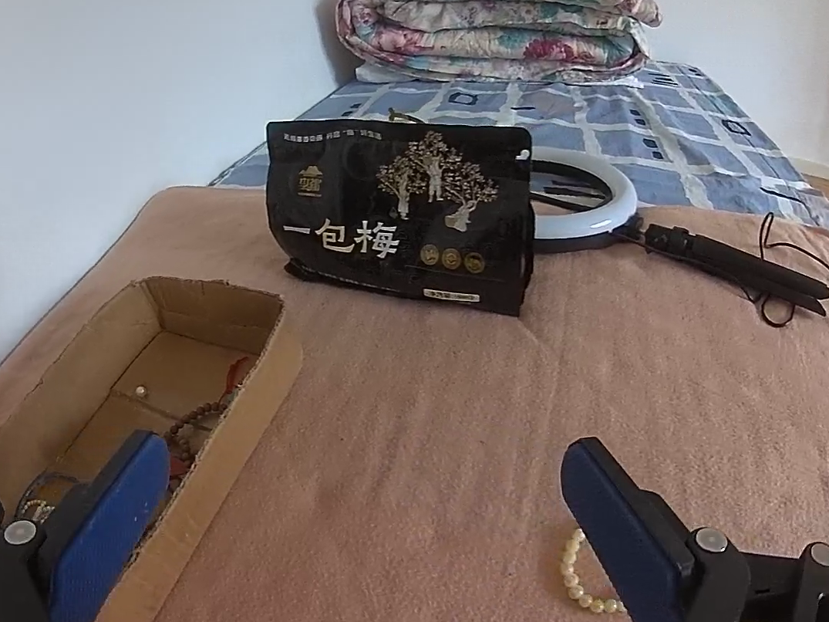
Query: For the cardboard box near column 162, row 349 to reach the location of the black snack bag near column 410, row 210, what distances along the camera's left/right, up/down and forward/back are needed?
Result: 0.219 metres to the right / 0.118 metres up / 0.021 metres back
Query: With the gripper camera view in mind, would the black snack bag near column 410, row 210 be narrower than 0.06 metres? Yes or no?
Result: No
